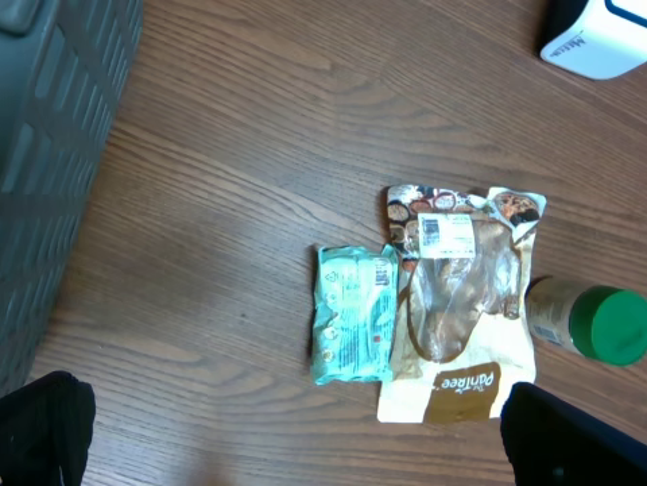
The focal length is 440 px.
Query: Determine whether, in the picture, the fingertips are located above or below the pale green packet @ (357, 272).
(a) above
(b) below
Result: b
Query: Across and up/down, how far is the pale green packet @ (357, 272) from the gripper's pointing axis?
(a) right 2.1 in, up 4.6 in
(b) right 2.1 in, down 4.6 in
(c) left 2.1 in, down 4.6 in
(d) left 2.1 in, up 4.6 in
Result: b
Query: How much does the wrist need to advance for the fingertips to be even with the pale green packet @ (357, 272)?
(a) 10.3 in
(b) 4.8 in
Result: a
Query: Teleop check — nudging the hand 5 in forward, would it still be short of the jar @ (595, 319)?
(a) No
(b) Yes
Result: b
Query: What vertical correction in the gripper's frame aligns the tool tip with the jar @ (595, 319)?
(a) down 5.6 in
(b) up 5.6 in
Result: a
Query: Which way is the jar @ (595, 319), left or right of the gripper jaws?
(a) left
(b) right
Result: b
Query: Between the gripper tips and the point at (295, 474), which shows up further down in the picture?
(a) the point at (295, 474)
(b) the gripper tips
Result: a
